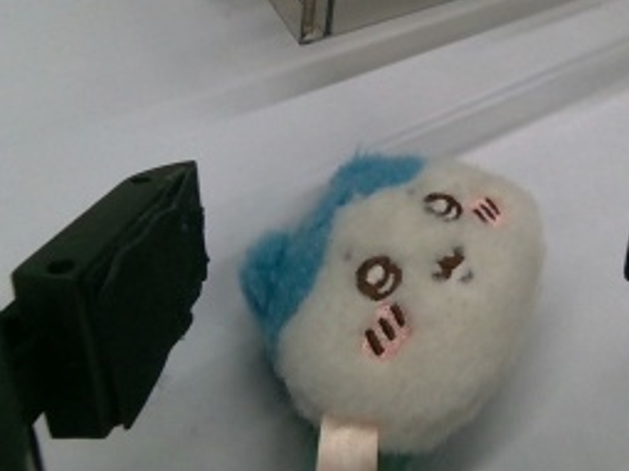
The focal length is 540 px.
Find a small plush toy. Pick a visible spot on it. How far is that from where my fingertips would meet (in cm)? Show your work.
Where the fingertips would meet: pixel (428, 223), depth ≈ 11.4 cm
Small plush toy: pixel (410, 304), depth ≈ 9.5 cm
Forward = object depth - fingertip depth = 9.5 - 11.4 = -1.9 cm
Right of the fingertips ≈ -0.5 cm
Down from the fingertips ≈ 1.3 cm
Distance = sqrt(forward^2 + right^2 + down^2) = sqrt((-1.9)^2 + (-0.5)^2 + 1.3^2) = 2.4 cm
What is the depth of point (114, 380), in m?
0.067
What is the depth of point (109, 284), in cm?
6.6
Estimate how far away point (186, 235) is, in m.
0.090
